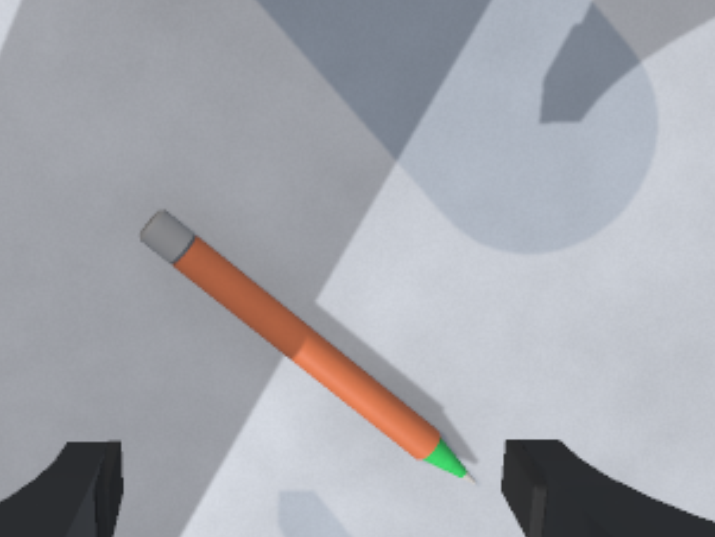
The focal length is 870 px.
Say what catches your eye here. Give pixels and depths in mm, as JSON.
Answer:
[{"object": "pen", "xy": [298, 340], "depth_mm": 210}]

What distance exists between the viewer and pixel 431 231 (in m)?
0.218

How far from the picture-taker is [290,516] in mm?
232

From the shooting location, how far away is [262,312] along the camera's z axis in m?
0.206

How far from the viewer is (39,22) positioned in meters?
0.189

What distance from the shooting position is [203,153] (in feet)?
0.667

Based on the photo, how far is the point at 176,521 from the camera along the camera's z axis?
0.227 metres

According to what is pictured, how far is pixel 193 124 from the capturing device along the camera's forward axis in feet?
0.660

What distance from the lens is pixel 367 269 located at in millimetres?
218
